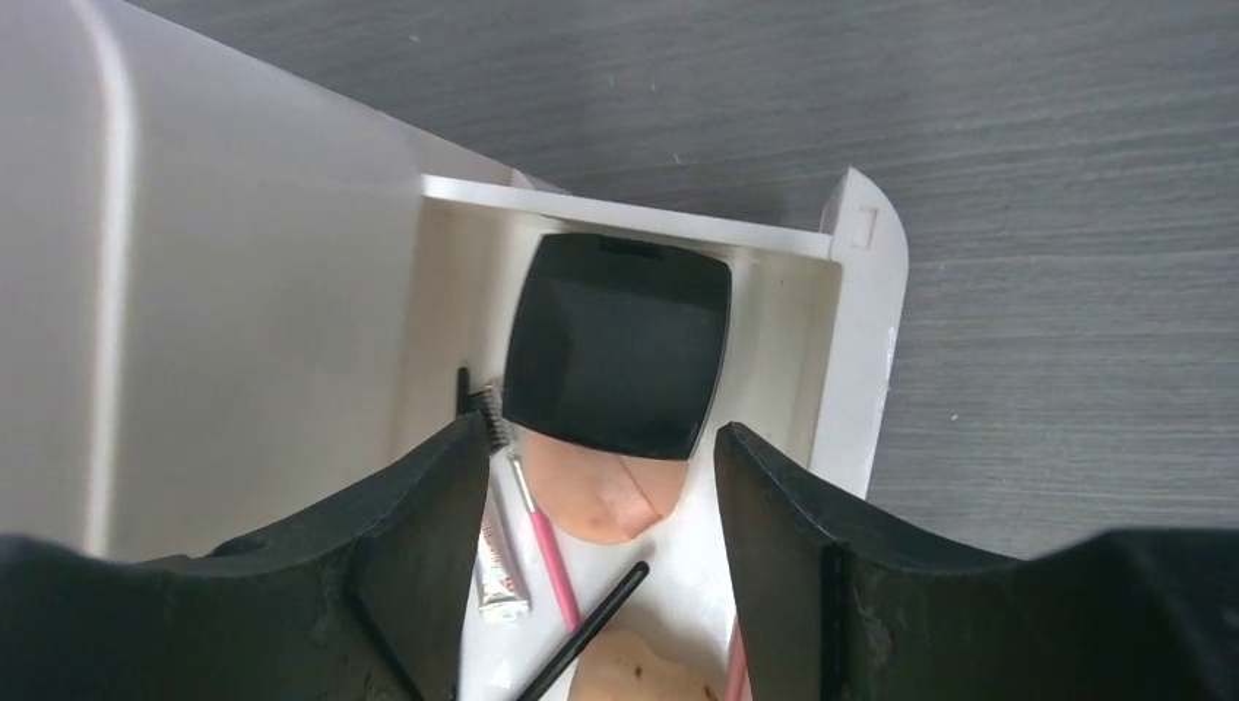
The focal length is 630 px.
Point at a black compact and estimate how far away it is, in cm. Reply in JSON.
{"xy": [617, 342], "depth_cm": 19.9}
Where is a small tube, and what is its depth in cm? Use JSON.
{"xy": [501, 590], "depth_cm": 23.7}
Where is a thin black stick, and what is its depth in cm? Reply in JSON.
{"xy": [591, 627], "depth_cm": 22.5}
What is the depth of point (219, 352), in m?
0.127
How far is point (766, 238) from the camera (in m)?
0.145
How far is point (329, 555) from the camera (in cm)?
6.9
